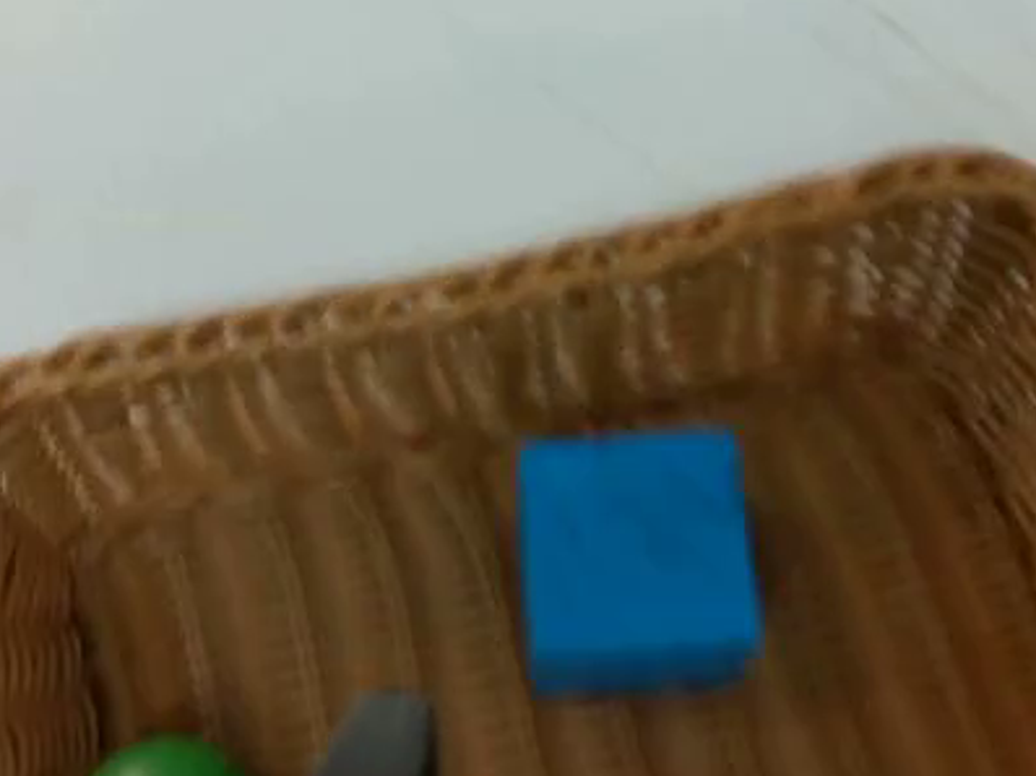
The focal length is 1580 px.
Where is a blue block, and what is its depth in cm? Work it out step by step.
Position in the image: (641, 597)
Edges: (523, 571), (749, 553)
Size in pixels = sqrt((749 - 523)^2 + (571 - 553)^2) = 227 px
True size: about 5.1 cm
Depth = focal length * true size / size in pixels = 1580 * 5.1 / 227 = 35.5 cm
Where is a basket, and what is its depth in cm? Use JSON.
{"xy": [1000, 735], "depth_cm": 40.0}
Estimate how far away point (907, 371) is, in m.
0.432
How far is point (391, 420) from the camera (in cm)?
41.6
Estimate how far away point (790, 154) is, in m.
0.466
